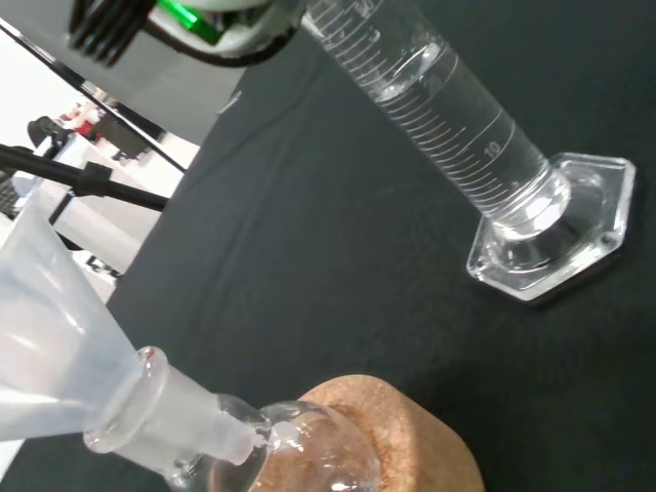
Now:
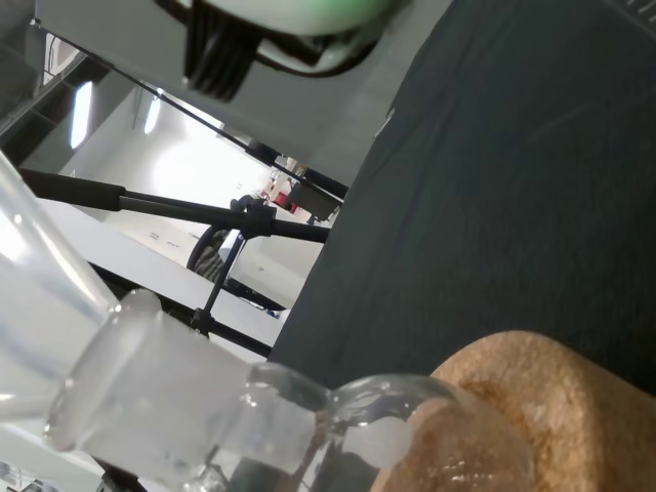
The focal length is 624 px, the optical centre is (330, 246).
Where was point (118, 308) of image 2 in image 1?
[148, 364]
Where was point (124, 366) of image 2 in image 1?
[154, 403]
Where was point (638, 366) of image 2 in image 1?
[432, 396]
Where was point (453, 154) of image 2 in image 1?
[305, 176]
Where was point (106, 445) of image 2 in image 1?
[135, 450]
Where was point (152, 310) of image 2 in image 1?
[166, 365]
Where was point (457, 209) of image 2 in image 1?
[308, 232]
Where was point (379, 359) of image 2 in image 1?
[232, 349]
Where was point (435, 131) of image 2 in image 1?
[286, 143]
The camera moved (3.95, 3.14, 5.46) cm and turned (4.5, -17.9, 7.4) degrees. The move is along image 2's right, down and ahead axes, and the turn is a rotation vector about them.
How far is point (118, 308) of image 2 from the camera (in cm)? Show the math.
Match in image 1: (148, 364)
Lens distortion: small
Without the rotation = (148, 364) rotated by (-4.5, 17.9, -7.4) degrees = (365, 420)
Parallax in x = 365 - 118 = 247 px
Pixels from centre = 365 - 330 = 35 px
Depth = (focal length · move right - pixels from centre · move ahead) / parallax = (624 · 3.95 - 35 · 5.46) / 247 = (2464.8 - 191.1) / 247 = 2273.7 / 247 = 9.2 cm
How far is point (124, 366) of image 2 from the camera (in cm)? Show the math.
Match in image 1: (154, 403)
Lens distortion: small
Without the rotation = (154, 403) rotated by (-4.5, 17.9, -7.4) degrees = (376, 459)
Parallax in x = 376 - 124 = 252 px
Pixels from centre = 376 - 330 = 46 px
Depth = (focal length · move right - pixels from centre · move ahead) / parallax = (624 · 3.95 - 46 · 5.46) / 252 = (2464.8 - 251.16) / 252 = 2213.64 / 252 = 8.8 cm
